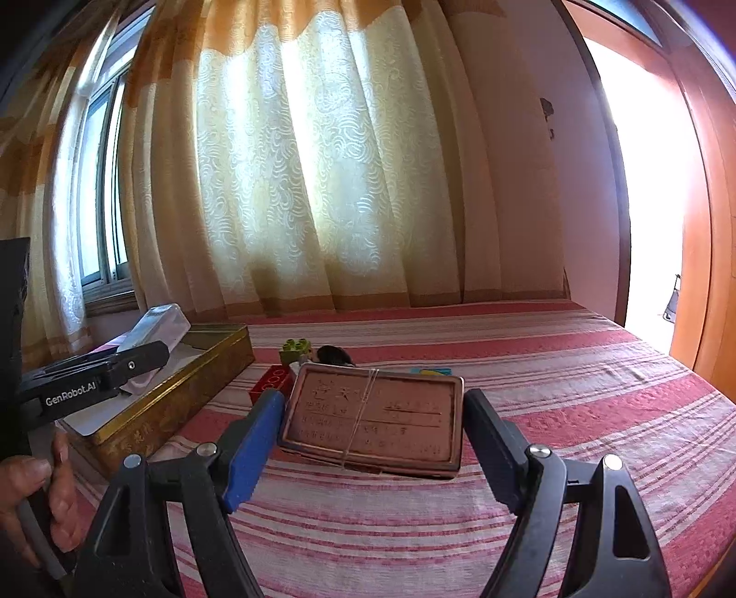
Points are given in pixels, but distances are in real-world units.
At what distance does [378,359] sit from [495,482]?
0.282m

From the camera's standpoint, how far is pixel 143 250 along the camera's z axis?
53.5 cm

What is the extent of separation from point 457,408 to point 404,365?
0.756 feet

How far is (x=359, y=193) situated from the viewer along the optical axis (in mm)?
481

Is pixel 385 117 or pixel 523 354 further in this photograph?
pixel 385 117

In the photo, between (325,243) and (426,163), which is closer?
(426,163)

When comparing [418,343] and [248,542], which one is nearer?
[248,542]

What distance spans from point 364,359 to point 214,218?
43.0 centimetres

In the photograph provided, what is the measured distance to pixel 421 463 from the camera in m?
0.091

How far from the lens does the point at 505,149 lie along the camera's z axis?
42.7 centimetres

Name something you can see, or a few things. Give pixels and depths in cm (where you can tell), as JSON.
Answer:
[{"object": "green brick", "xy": [297, 350], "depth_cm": 31.0}, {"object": "tray", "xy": [175, 405], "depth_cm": 22.1}, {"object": "copper-coloured flat case", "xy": [375, 421], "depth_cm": 10.3}, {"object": "red brick", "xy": [272, 382]}]

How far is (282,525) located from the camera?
0.133m

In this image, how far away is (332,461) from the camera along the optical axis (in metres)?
0.096

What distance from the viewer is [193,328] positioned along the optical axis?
1.352ft

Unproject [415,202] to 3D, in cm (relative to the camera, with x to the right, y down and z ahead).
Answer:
(8.3, -21.5, 49.8)

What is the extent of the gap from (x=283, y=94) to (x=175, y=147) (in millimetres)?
281

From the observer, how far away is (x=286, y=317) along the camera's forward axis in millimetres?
575

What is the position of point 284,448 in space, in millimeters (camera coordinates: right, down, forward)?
(-35, 52, 100)
